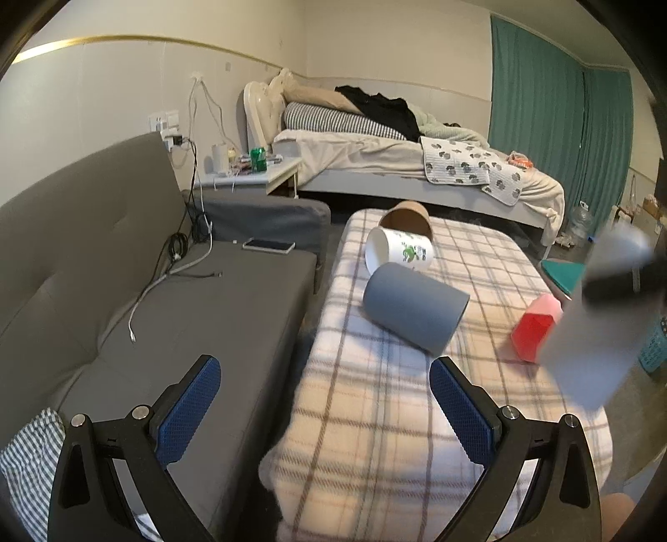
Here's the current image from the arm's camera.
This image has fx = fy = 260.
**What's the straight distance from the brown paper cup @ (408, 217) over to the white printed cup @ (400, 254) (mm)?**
88

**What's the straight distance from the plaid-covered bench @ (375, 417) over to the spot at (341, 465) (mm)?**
53

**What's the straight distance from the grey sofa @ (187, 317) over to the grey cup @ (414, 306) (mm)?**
539

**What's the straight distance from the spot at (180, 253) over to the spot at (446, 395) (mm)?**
875

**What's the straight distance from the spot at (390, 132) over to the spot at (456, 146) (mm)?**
417

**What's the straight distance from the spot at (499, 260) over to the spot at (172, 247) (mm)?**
897

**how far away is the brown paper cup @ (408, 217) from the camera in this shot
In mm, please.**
369

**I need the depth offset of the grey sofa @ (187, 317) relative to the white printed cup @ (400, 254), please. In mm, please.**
246

